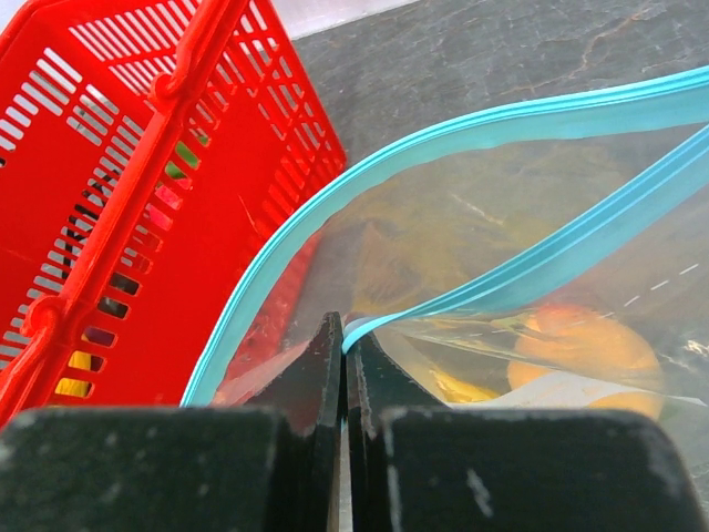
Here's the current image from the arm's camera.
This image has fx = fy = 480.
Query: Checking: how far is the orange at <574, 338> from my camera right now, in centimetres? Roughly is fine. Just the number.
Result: 33
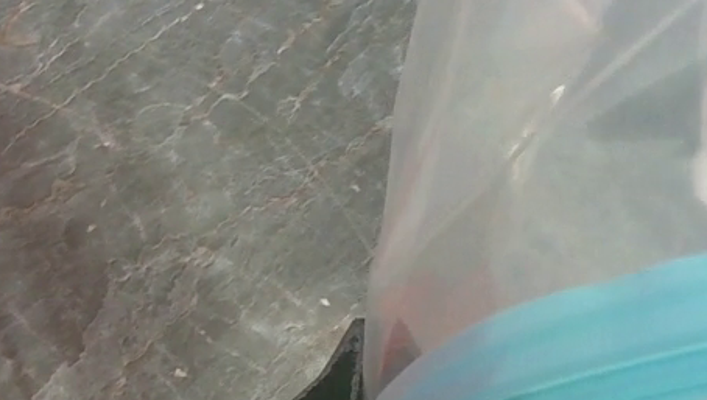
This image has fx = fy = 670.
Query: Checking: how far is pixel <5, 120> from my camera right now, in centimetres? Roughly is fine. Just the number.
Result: 30
